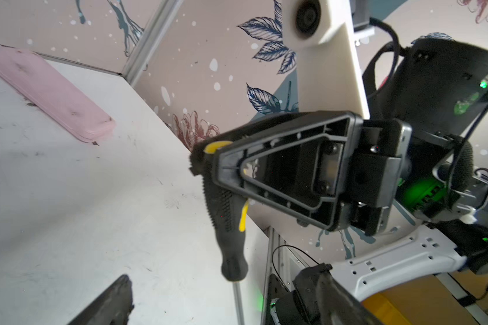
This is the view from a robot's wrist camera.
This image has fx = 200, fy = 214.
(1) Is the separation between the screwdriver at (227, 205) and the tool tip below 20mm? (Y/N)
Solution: N.
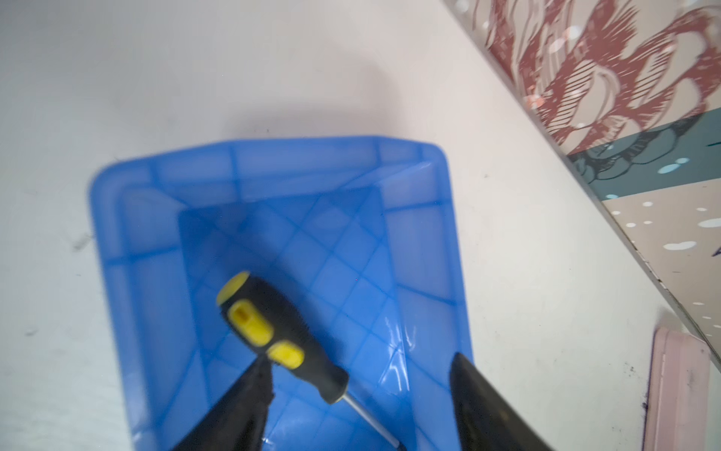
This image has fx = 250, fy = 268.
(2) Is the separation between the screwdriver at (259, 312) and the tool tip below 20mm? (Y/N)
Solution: N.
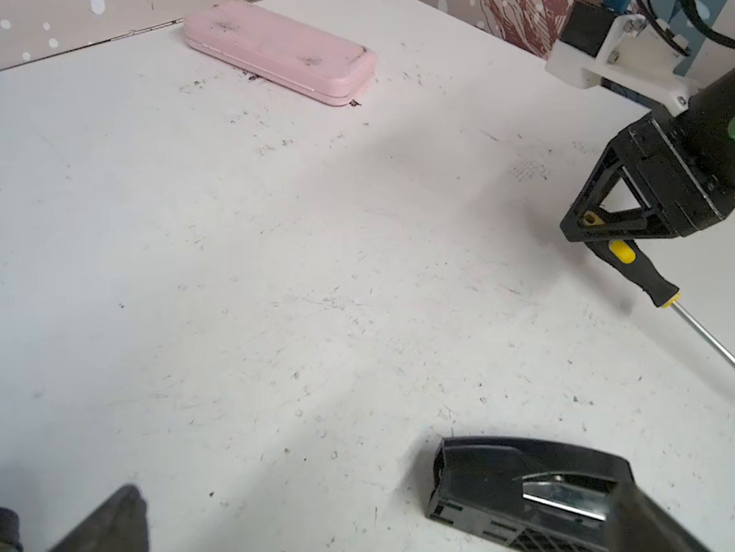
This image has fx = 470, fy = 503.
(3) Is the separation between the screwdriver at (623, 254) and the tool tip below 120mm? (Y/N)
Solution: N.
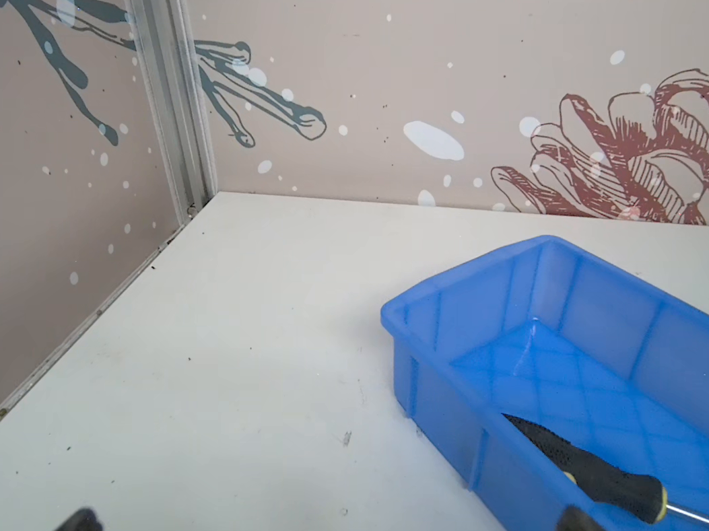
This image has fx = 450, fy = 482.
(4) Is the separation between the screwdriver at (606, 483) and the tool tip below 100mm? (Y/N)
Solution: N.
